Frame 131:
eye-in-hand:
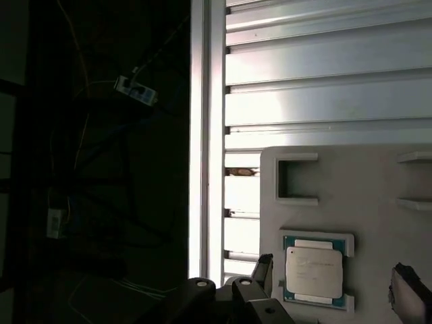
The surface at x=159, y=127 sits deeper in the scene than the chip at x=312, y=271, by 0.903 m.
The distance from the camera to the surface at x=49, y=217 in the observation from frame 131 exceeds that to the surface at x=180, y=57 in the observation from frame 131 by 0.253 m.
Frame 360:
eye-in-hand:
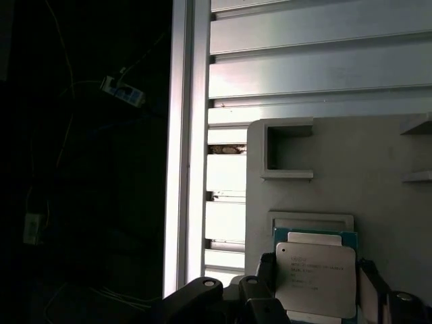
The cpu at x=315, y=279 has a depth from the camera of 0.145 m.
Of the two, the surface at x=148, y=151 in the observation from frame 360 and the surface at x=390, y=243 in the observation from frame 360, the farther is the surface at x=148, y=151 in the observation from frame 360.
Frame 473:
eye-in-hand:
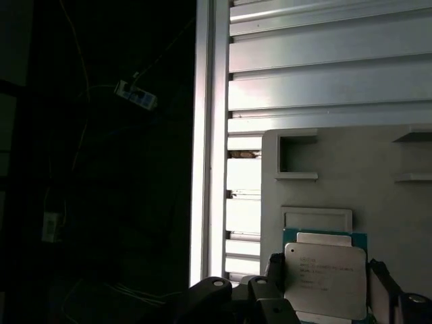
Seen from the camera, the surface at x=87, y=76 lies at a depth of 1.258 m.
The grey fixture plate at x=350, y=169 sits 0.216 m from the camera.
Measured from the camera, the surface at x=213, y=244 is 0.250 m away.
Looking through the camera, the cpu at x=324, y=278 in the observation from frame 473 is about 0.140 m away.
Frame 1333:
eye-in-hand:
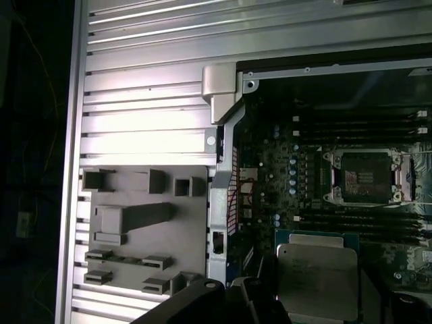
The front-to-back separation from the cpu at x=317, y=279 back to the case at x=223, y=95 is 0.090 m.
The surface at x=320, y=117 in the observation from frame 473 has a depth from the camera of 0.232 m.
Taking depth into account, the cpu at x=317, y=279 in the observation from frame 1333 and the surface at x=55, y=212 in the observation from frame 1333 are 1.703 m apart.
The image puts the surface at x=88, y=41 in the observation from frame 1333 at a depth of 0.489 m.
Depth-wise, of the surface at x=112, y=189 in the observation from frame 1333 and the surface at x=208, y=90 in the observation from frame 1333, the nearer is the surface at x=208, y=90 in the observation from frame 1333.
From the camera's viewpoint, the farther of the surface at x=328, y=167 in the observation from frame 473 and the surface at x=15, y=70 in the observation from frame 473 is the surface at x=15, y=70 in the observation from frame 473.
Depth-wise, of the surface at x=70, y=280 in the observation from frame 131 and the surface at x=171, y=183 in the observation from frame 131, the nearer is the surface at x=171, y=183 in the observation from frame 131.
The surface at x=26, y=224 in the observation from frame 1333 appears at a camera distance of 1.587 m.
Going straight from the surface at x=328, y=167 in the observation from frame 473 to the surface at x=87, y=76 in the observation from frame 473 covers 1.322 m.
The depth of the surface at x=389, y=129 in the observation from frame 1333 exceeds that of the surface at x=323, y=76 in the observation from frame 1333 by 0.103 m.
